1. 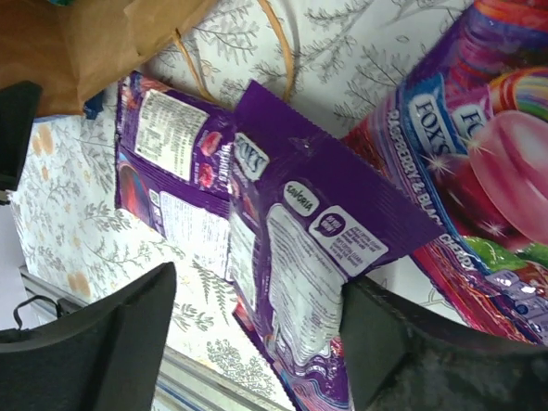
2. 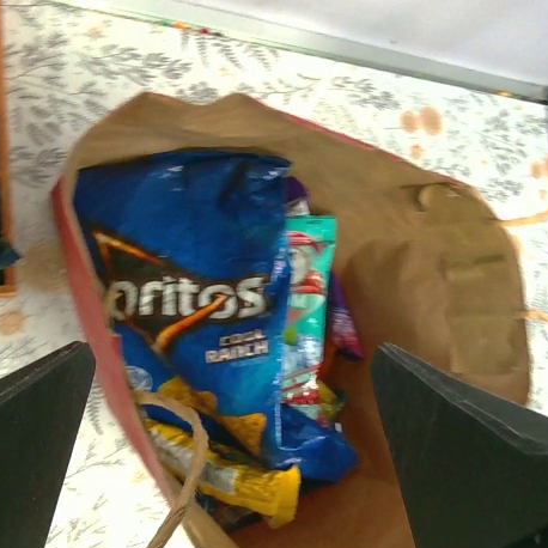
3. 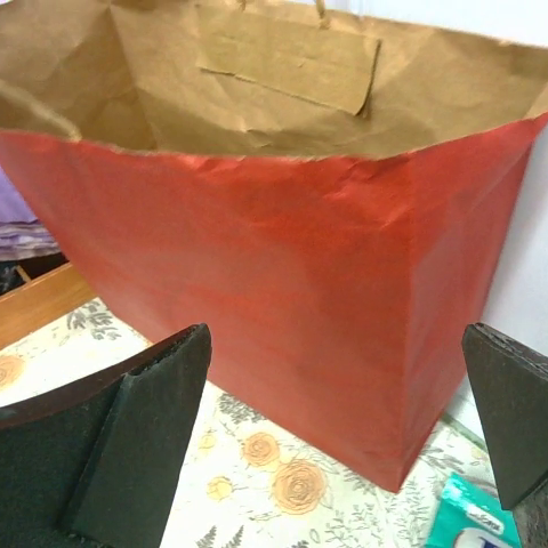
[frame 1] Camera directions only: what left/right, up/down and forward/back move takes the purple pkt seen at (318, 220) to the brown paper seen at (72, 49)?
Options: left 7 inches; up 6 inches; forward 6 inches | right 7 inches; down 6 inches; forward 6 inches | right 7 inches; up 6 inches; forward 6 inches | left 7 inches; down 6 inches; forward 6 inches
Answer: left 7 inches; up 6 inches; forward 6 inches
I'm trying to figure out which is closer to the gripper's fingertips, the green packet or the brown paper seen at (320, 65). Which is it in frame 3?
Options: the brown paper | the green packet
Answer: the brown paper
